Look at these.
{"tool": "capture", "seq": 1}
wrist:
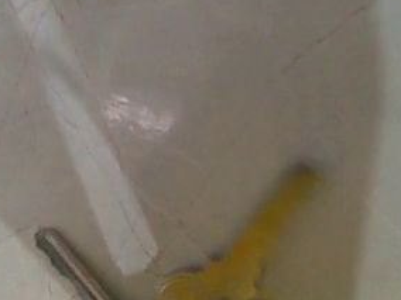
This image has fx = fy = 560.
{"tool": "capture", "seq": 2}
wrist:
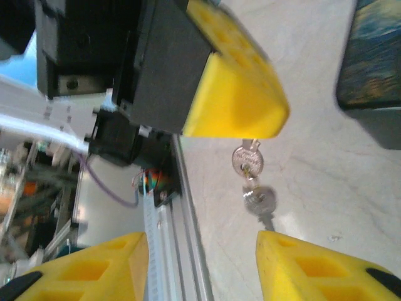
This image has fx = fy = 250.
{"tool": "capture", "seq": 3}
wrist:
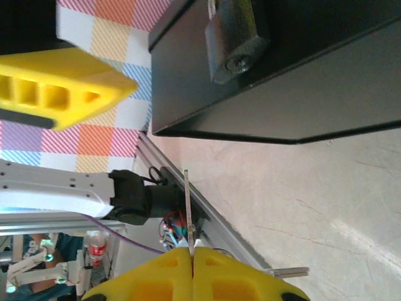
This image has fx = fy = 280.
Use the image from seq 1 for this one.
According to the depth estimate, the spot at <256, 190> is 0.08 m from the camera.
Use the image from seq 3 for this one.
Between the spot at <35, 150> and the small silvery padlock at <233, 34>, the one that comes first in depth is the small silvery padlock at <233, 34>.
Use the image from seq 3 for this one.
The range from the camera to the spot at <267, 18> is 0.11 m.
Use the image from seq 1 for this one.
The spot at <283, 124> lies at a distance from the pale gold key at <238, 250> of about 0.02 m.
